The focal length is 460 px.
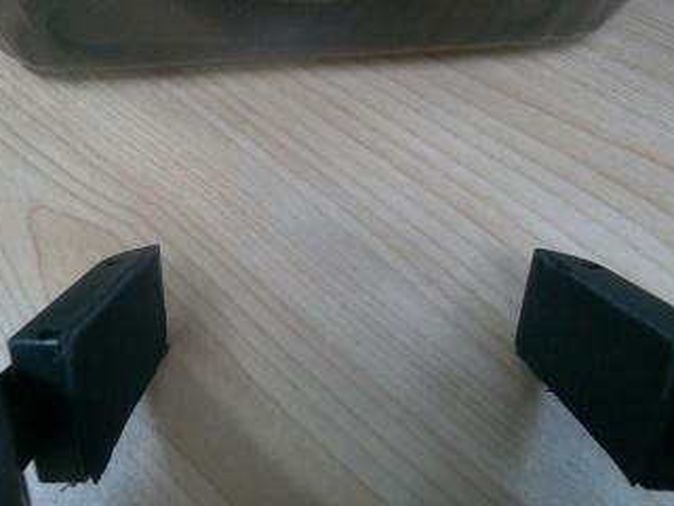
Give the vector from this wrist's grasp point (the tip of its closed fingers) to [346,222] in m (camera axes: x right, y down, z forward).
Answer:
(0.003, -0.014, 0.004)

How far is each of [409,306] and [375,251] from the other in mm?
16

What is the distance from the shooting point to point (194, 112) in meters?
0.130

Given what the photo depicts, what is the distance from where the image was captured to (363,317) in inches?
4.13

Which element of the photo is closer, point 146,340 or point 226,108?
point 146,340

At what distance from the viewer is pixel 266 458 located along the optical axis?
0.089 metres

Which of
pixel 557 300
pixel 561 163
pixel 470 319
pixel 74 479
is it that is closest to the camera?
pixel 74 479

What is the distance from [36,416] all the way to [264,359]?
4.8 centimetres

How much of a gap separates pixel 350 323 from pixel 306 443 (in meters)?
0.027

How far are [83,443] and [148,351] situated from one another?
21mm

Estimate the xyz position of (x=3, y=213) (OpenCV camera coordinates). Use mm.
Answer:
(-86, -10, 110)

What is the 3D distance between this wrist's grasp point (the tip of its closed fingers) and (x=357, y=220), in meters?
0.016

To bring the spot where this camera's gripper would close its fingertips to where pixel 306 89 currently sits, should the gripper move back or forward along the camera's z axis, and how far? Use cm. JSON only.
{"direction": "forward", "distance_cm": 2.4}

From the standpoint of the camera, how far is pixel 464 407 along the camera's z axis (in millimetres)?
97

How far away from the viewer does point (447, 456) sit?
0.093 metres

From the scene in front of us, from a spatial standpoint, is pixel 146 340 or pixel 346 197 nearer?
pixel 146 340

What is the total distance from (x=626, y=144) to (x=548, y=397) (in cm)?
7.9

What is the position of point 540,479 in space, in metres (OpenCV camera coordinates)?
(0.039, 0.044, 0.092)

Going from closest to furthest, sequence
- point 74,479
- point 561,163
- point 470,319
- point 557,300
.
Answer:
point 74,479, point 557,300, point 470,319, point 561,163

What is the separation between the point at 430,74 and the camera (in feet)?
0.471

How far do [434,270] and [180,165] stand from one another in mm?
72

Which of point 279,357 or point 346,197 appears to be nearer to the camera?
point 279,357

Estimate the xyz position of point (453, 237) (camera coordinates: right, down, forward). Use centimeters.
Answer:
(2.9, -0.4, 11.7)

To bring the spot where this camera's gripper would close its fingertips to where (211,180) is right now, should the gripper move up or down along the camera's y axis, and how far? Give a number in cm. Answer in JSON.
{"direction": "up", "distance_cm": 2.6}

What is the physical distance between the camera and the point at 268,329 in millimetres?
102

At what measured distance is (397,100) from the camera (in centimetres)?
13.8

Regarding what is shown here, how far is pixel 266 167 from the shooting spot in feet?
0.402
